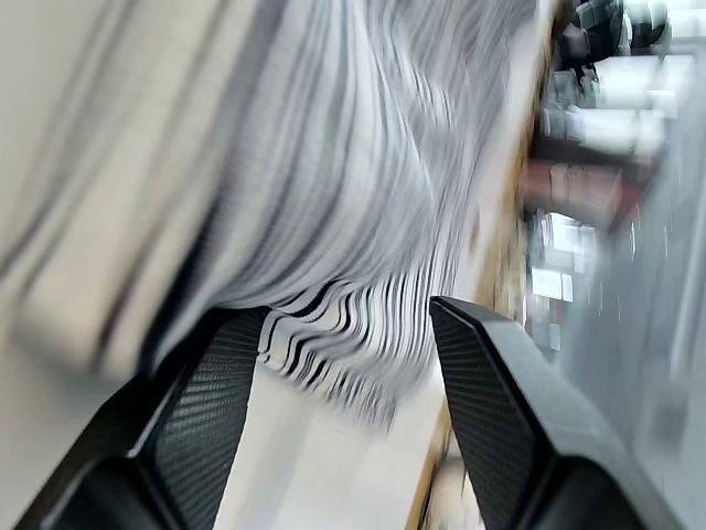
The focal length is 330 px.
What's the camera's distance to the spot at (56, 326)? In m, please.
Looks like 0.070 m.
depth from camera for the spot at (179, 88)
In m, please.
It's roughly 0.074 m from the lens.
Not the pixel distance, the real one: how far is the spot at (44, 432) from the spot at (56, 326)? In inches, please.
Roughly 1.1 in.
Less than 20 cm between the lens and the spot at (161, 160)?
Yes
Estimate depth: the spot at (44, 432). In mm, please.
I'd say 76 mm.
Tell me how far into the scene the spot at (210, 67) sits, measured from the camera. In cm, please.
7.6 cm or so.
